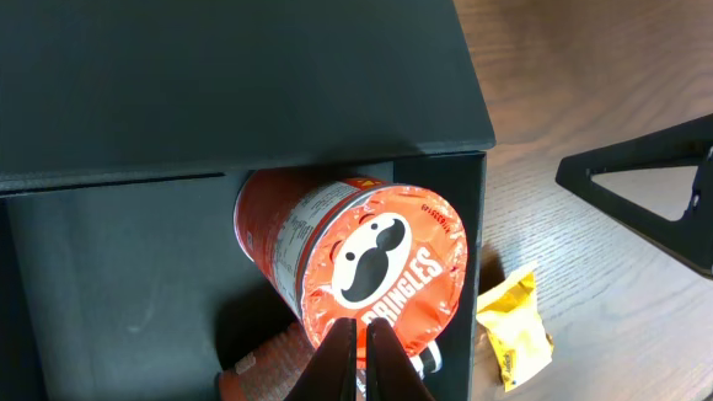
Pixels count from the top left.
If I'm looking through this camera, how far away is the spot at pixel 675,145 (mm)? Estimated at 173 mm.
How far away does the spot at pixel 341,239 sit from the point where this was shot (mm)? It's 128 mm away.
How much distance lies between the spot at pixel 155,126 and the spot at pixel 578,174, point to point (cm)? Roughly 19.4 cm in a straight line.
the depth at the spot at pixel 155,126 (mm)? Somewhere near 121 mm.
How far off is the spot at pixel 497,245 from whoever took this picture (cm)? I'd say 32.0 cm.
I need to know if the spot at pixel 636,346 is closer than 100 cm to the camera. yes
